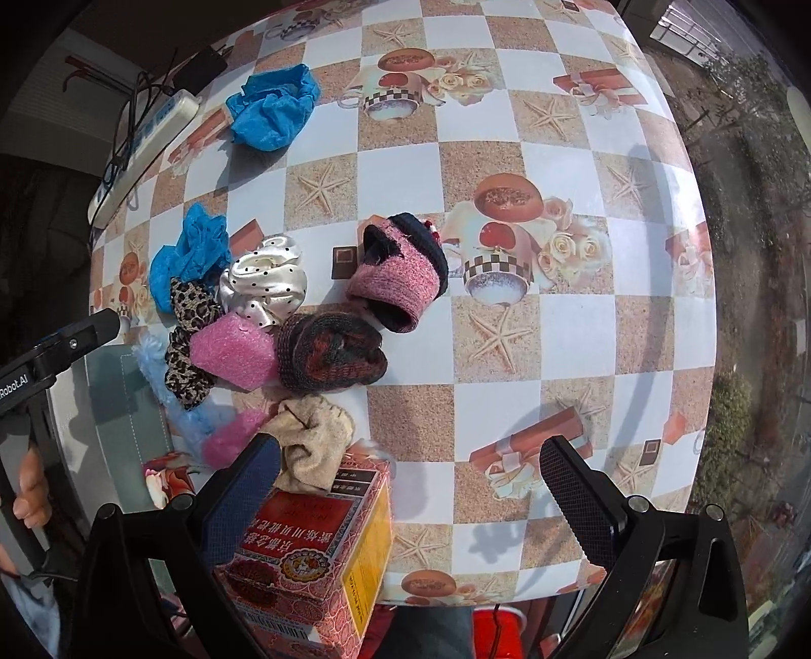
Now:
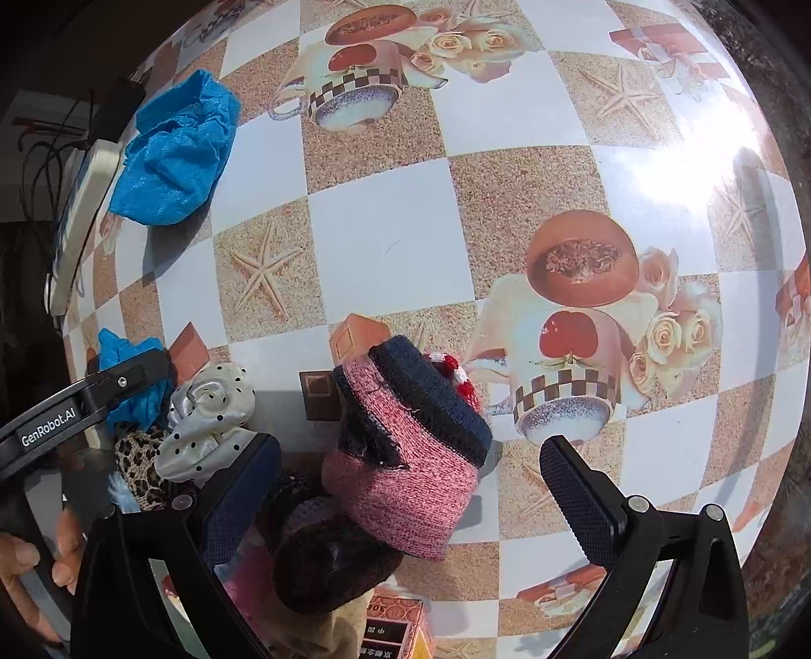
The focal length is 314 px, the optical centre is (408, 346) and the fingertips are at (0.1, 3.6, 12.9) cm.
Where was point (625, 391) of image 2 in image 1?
[536, 274]
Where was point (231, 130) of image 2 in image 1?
[313, 106]
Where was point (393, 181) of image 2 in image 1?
[407, 150]
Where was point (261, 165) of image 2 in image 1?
[328, 131]
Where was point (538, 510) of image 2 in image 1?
[482, 355]
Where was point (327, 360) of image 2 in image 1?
[353, 239]
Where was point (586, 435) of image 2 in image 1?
[511, 300]
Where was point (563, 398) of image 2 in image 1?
[494, 272]
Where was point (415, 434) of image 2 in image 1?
[408, 246]
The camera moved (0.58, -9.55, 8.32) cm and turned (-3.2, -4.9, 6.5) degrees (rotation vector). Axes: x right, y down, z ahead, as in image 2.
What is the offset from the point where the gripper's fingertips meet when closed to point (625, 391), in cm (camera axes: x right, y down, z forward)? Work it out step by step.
In image 1: (536, 274)
Lens distortion: too large to triangulate
Depth by eye ≈ 11.6 cm
Right of the camera ≈ 9.8 cm
Down from the camera ≈ 2.0 cm
Offset = (right, down, depth) - fingertips = (9.8, 2.0, 11.6) - (0.1, 3.6, 12.9) = (9.7, -1.6, -1.3) cm
Between the fingers? no
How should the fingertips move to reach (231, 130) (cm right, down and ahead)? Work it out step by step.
In image 1: (313, 106)
Lens distortion: large, but it mostly cancels out here
Without the rotation = (313, 106) rotated by (3.2, 4.9, -6.5) degrees = (310, 95)
Disparity in x = 310 - 231 = 79 px
Pixels from centre = 310 - 408 = -98 px
Depth = (focal length · move right - pixels from centre · move ahead) / disparity = (314 · 0.58 - (-98) · 8.32) / 79 = (182.12 - (-815.36)) / 79 = 997.48 / 79 = 12.6 cm
Right of the camera ≈ -10.2 cm
Down from the camera ≈ -12.4 cm
Offset = (right, down, depth) - fingertips = (-10.2, -12.4, 12.6) - (0.1, 3.6, 12.9) = (-10.3, -16.0, -0.3) cm
Between the fingers? no
